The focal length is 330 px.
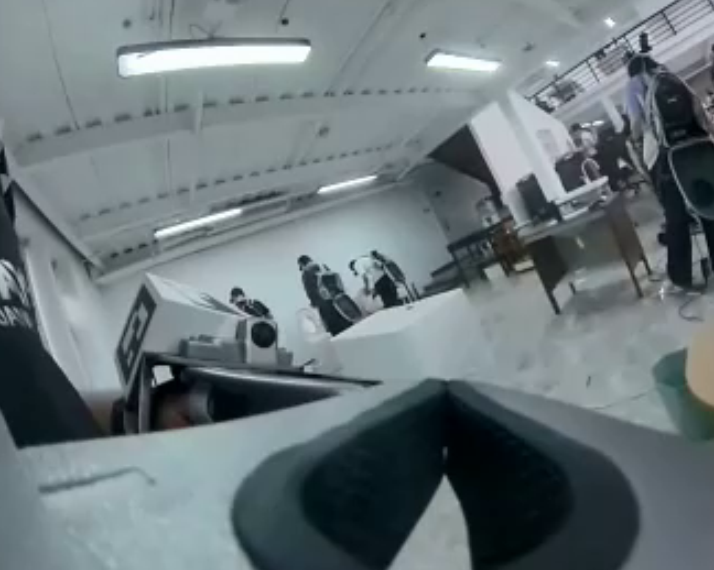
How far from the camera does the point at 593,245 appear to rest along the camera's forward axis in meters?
2.17

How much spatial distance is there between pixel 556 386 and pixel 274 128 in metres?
3.61

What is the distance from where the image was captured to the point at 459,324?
109.08 inches

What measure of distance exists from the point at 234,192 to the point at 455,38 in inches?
132.96

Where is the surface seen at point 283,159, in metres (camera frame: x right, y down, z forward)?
(-1.056, -1.658, 4.396)

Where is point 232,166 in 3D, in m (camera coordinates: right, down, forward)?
(-1.606, -1.416, 4.035)

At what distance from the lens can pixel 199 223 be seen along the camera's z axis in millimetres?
4408

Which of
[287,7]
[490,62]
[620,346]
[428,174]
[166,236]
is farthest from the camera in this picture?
[428,174]

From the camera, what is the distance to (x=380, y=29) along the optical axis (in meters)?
2.36

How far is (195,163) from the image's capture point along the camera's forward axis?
11.769 feet

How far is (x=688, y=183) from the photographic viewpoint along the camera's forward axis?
3.997 feet

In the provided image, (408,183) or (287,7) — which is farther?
(408,183)

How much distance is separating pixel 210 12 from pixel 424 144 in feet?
12.54

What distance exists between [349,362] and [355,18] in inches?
123.00

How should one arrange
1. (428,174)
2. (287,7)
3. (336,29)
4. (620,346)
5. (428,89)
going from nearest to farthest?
(620,346) → (287,7) → (336,29) → (428,89) → (428,174)

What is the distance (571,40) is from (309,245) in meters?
4.62

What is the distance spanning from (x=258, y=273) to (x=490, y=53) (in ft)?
14.12

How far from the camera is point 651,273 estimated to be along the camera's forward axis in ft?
6.71

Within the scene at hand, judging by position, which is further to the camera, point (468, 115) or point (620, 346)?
point (468, 115)

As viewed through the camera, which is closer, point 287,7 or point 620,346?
point 620,346

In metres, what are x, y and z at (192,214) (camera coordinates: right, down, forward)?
(-2.225, -0.861, 4.393)

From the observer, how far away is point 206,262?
4642mm

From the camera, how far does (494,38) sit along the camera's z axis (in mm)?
2909
